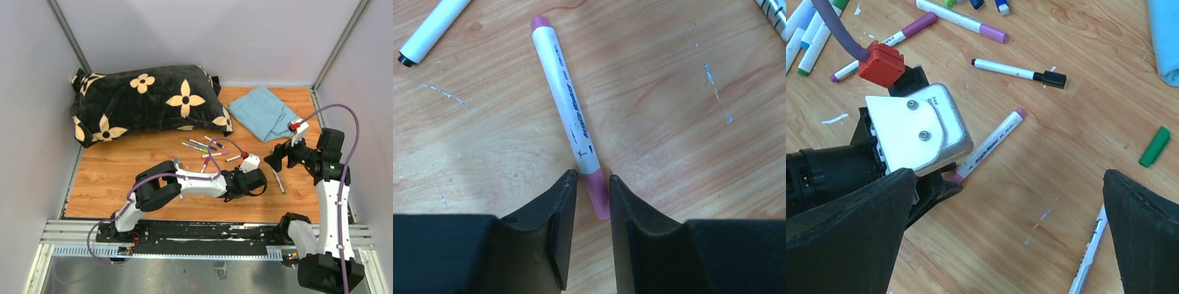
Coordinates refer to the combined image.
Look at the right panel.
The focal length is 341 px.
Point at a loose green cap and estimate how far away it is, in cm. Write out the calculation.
Pixel: (1154, 147)
Edge pixels: (1144, 166), (1167, 129)
Size in the image = √((1167 − 1144)² + (166 − 129)²) = 44 px
Real size ≈ 4.2 cm
Distance from the camera = focal length × real size ÷ size in the image = 341 × 4.2 ÷ 44 = 32.6 cm
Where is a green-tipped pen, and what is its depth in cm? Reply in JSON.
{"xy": [1085, 262], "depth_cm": 31.2}
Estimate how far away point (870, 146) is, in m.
0.234
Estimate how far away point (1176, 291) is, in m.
0.082
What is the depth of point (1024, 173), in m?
0.346
